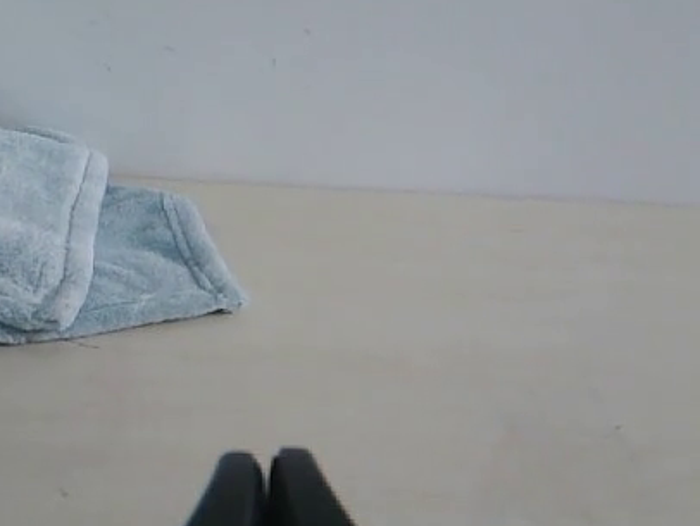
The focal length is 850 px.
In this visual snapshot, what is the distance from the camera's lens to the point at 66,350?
0.46 m

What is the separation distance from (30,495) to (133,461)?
0.05 m

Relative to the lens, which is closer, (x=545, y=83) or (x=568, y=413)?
(x=568, y=413)

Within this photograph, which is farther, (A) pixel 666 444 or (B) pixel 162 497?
(A) pixel 666 444

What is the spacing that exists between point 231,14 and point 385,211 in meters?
0.19

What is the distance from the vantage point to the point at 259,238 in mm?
608

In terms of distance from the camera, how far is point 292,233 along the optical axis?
0.62m

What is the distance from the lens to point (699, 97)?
26.72 inches

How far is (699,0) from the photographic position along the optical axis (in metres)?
0.64

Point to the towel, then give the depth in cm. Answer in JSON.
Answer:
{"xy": [19, 237], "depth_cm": 48.5}

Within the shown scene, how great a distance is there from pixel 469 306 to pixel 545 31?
22.7 centimetres

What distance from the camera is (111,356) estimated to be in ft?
1.52

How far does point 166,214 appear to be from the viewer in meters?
0.58

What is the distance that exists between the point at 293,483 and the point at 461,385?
374 millimetres

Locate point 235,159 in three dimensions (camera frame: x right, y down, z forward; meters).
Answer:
(-0.093, -0.084, 0.683)

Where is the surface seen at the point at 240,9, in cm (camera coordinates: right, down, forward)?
(-8.0, -18.4, 62.0)

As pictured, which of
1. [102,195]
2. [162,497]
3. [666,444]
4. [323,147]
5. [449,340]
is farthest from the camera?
[323,147]

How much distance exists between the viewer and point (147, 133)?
666 mm
